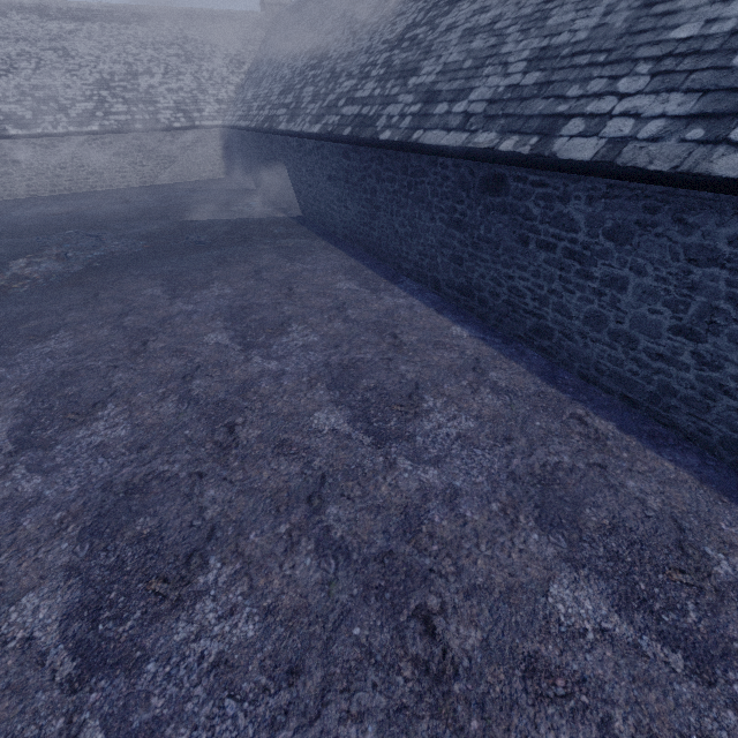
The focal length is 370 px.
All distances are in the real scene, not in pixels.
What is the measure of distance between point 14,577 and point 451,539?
4.18 m

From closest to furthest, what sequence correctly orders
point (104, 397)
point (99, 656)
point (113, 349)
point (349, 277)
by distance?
point (99, 656), point (104, 397), point (113, 349), point (349, 277)

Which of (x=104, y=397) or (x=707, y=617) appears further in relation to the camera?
(x=104, y=397)

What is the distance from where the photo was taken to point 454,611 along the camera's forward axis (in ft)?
10.3

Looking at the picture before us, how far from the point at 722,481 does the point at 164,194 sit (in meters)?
24.2

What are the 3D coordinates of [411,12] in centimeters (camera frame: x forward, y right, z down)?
(1039, 119, -1005)

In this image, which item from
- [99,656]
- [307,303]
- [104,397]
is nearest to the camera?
[99,656]

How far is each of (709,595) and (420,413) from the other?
128 inches

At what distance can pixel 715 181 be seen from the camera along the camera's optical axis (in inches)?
138

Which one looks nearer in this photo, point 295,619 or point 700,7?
point 295,619

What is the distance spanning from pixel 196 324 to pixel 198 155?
21.1m

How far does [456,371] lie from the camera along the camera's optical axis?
19.4 ft

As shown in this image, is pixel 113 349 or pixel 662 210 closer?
pixel 662 210

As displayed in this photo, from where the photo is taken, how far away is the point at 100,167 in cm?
2120

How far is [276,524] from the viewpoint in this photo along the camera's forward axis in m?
3.84

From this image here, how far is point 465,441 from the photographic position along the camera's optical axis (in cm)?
470

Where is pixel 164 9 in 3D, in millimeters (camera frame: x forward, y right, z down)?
(23609, -13096, -22982)

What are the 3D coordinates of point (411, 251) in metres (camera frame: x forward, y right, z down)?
(8.73, 1.00, -2.77)

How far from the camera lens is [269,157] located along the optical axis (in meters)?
16.5

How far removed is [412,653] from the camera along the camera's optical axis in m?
2.90

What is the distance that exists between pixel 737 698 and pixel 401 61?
12.0 metres

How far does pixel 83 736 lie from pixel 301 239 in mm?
11830

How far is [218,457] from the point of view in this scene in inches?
182
